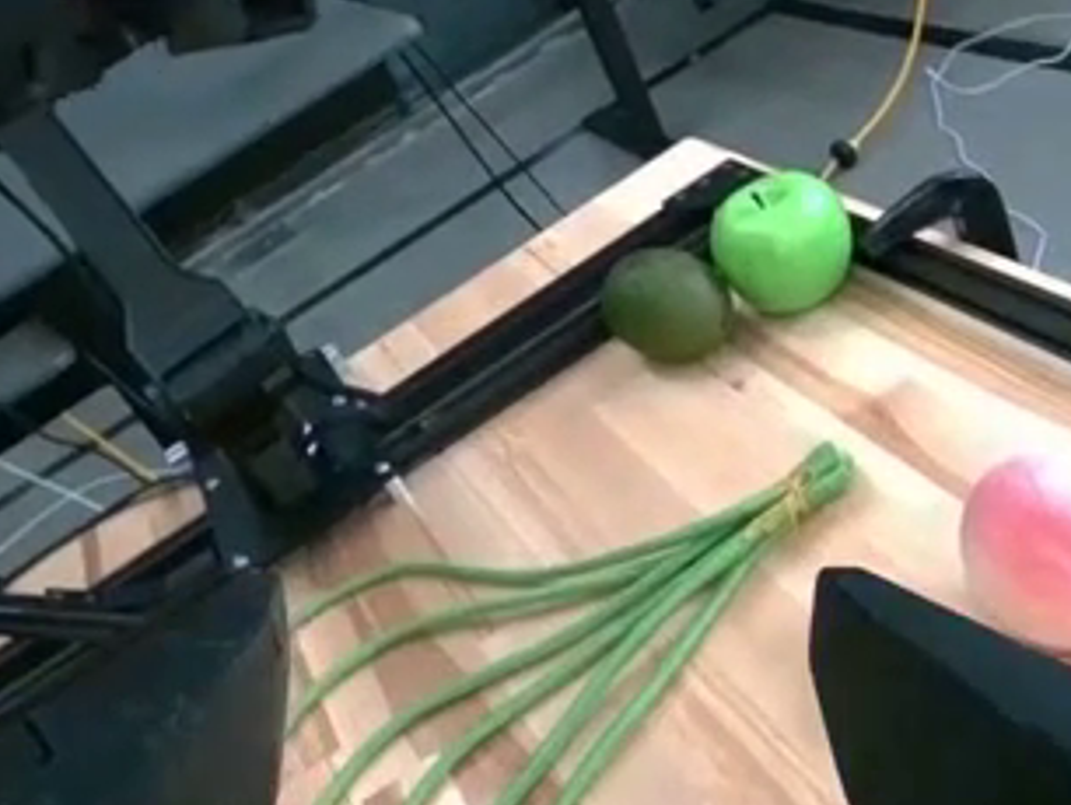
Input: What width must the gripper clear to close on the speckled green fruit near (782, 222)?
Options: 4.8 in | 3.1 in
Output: 3.1 in
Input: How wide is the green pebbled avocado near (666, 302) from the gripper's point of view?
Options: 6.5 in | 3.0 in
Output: 3.0 in
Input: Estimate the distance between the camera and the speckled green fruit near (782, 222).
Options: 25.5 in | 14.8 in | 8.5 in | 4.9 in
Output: 25.5 in
